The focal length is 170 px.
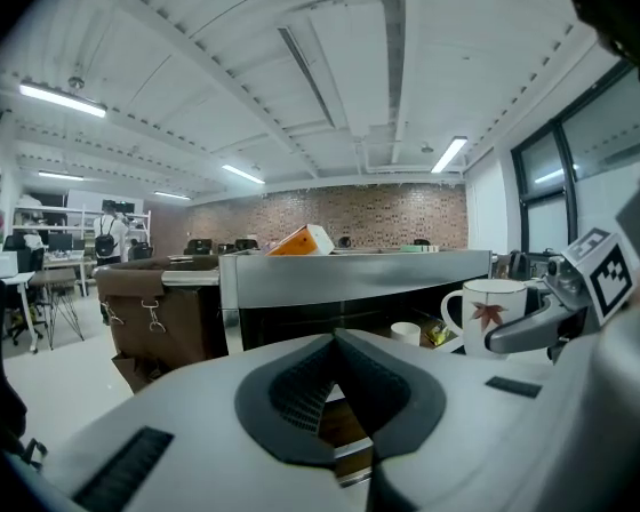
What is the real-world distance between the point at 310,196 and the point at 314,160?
0.87 meters

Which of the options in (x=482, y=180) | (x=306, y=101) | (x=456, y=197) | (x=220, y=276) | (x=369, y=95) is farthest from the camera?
(x=456, y=197)

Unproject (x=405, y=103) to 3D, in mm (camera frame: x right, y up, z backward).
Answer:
(951, 1751, -1436)

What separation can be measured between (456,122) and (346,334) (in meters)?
3.25

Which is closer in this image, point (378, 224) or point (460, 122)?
point (460, 122)

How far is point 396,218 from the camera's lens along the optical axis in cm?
356.7

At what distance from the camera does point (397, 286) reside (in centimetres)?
31.8

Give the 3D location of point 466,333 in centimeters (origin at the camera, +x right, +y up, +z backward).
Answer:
(17.6, -9.6, -15.9)

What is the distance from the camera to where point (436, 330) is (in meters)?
0.50

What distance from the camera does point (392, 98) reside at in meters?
1.55

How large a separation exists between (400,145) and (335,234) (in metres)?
2.27

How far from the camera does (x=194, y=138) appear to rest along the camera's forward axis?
2.29 metres

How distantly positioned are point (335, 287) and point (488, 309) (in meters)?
0.21

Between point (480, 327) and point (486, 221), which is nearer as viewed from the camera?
point (480, 327)

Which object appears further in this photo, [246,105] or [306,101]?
[306,101]

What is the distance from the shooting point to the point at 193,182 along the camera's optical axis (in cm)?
386.8

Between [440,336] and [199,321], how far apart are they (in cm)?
64.3

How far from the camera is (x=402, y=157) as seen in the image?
3016 mm

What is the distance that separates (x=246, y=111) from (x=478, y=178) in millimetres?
4243

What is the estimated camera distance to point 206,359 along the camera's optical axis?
0.809 feet

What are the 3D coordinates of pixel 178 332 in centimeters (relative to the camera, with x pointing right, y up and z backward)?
(-23.7, -12.8, -23.5)

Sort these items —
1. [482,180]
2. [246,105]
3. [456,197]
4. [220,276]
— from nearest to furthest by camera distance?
1. [220,276]
2. [246,105]
3. [482,180]
4. [456,197]

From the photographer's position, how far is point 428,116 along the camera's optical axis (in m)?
1.74
